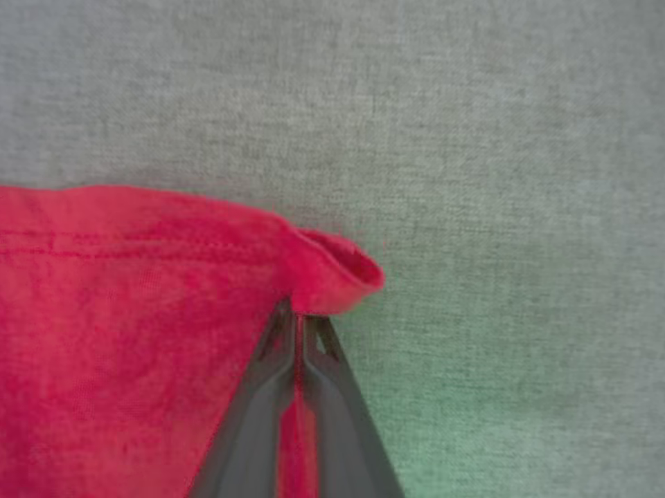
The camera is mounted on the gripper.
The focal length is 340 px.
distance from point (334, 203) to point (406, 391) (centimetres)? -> Roughly 5.8cm
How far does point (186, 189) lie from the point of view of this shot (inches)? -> Roughly 3.8in
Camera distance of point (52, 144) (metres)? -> Roughly 0.095m
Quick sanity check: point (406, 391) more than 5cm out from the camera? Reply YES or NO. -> YES
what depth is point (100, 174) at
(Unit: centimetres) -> Roughly 9.6cm
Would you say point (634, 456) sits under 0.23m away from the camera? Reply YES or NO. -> YES
